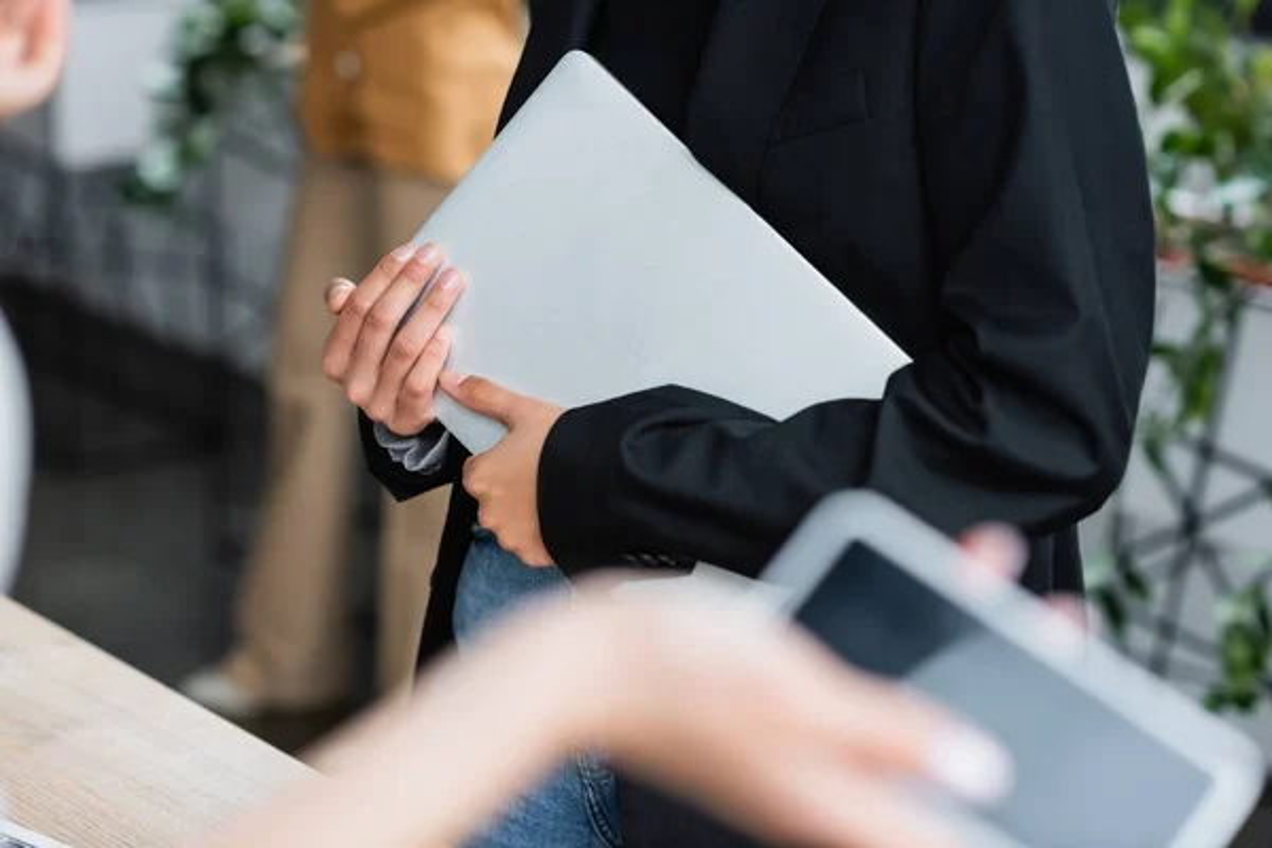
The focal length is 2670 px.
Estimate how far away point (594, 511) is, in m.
1.632
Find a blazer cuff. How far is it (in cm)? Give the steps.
Position in the image: (594, 488)
Endpoints: (588, 571), (598, 403)
Span in the image = √((598 − 588)² + (571 − 403)²) = 168 px
Actual span ≈ 10.3 cm
Distance from the camera = focal length × actual span / span in the image = 2670 × 10.3 / 168 = 163.7 cm
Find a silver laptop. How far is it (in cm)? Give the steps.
Position in the image: (632, 270)
Endpoints: (454, 193), (882, 380)
Span in the image = √((882 − 454)² + (380 − 193)²) = 467 px
Actual span ≈ 29.4 cm
Distance from the camera = focal length × actual span / span in the image = 2670 × 29.4 / 467 = 168.1 cm
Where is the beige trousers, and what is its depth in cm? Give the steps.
Position in the image: (327, 463)
Endpoints: (314, 704), (348, 166)
Span in the image = √((348 − 314)² + (704 − 166)²) = 539 px
Actual span ≈ 76.3 cm
Distance from the camera = focal length × actual span / span in the image = 2670 × 76.3 / 539 = 378.0 cm
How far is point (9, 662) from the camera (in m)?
1.854
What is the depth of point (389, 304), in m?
1.746
